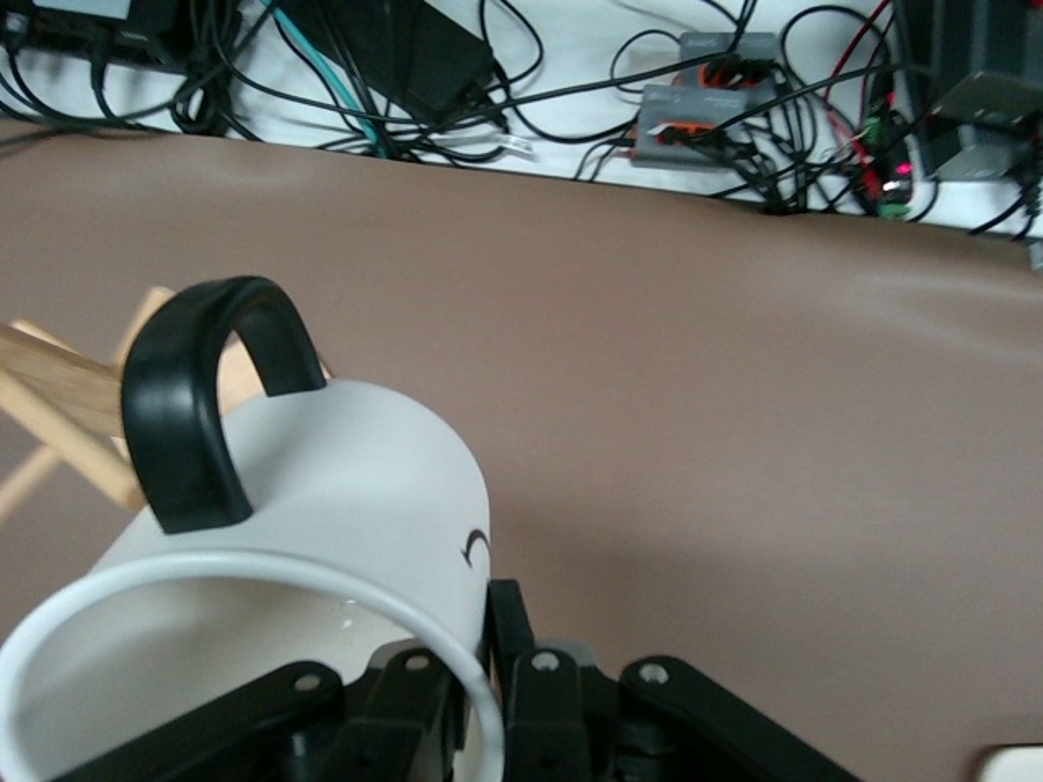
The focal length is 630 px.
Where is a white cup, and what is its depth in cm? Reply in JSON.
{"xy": [360, 549], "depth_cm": 11.6}
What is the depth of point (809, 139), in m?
0.592
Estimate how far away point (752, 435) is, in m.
0.536
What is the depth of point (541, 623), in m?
0.490
